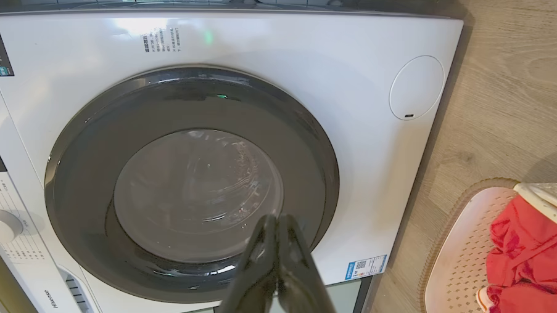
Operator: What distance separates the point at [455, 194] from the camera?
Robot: around 23.3 in
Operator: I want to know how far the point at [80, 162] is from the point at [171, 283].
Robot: around 11.8 in
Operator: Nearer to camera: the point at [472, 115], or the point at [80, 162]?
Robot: the point at [80, 162]
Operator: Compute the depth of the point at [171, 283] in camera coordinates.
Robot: around 23.3 in
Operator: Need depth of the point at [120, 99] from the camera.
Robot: around 15.8 in
